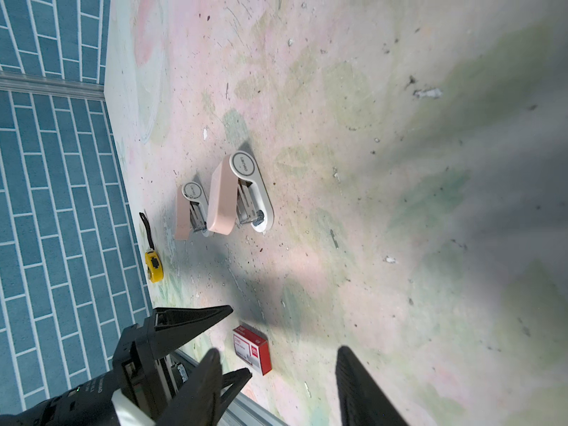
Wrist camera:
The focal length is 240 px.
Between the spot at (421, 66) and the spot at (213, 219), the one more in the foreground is the spot at (421, 66).
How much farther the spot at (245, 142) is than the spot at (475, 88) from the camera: 11.9 centimetres.
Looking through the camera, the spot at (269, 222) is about 20.4 centimetres away.
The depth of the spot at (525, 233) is 9.5 centimetres.
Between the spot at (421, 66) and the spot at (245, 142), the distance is 14.4 centimetres.
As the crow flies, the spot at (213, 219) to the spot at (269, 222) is 4.9 centimetres.
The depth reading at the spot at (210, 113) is 26.1 centimetres.
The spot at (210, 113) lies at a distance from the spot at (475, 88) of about 23.0 centimetres.
